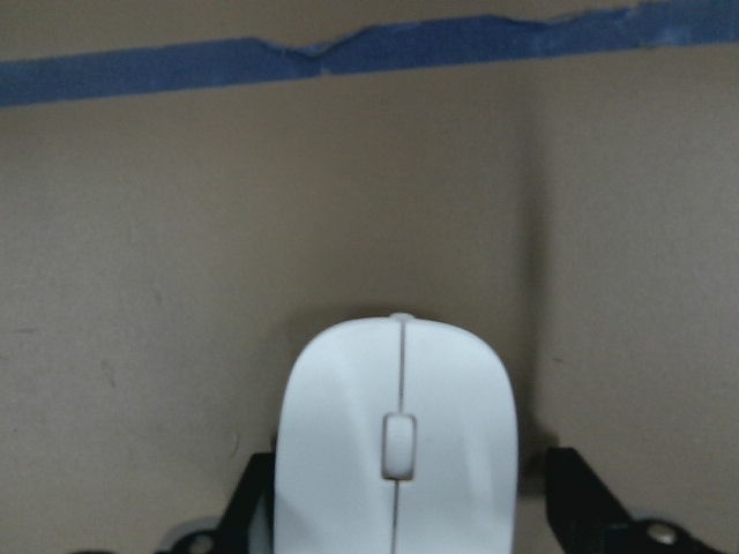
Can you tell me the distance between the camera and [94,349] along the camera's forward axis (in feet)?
0.471

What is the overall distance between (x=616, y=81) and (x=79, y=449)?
17.1 centimetres

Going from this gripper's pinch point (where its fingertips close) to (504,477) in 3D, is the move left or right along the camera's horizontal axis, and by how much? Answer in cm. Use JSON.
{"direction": "right", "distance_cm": 2.1}

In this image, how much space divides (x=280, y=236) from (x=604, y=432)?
4.04 inches

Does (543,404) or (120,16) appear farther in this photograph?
(543,404)

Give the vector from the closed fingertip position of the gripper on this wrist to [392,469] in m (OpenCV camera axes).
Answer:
(-0.007, -0.010, -0.028)

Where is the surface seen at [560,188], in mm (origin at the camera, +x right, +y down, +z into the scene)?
(46, -22, 131)

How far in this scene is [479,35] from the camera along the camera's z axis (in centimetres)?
12.2

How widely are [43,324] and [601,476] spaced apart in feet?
0.518

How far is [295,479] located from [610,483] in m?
0.089

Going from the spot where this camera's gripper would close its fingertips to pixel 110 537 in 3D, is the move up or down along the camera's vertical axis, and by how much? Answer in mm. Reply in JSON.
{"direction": "down", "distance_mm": 20}

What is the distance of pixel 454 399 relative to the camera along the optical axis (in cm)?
13.2

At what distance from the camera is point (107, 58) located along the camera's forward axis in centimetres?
12.5

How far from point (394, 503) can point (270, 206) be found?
8.0cm

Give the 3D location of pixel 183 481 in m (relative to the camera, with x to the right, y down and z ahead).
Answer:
(-0.054, 0.059, 0.154)

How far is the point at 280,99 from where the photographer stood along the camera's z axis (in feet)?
0.415

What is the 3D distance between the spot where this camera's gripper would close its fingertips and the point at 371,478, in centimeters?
3.2

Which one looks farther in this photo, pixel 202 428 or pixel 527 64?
pixel 202 428

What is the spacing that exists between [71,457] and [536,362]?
13.3 centimetres

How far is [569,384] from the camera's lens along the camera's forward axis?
14.4 cm

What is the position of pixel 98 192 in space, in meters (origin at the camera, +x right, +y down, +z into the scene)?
(-0.068, -0.021, 0.133)

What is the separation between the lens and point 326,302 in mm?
139

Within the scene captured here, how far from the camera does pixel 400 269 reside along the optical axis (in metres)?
0.137

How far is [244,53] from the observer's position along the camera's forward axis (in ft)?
0.407
